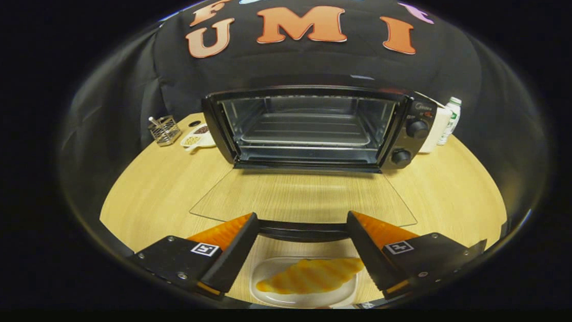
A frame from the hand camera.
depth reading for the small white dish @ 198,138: 48.4 cm
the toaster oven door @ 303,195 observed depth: 31.2 cm
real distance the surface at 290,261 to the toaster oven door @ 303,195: 14.6 cm
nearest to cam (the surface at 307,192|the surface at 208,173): The surface at 307,192
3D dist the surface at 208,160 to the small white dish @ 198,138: 13.3 cm
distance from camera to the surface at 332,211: 27.6 cm
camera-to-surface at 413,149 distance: 22.7 cm
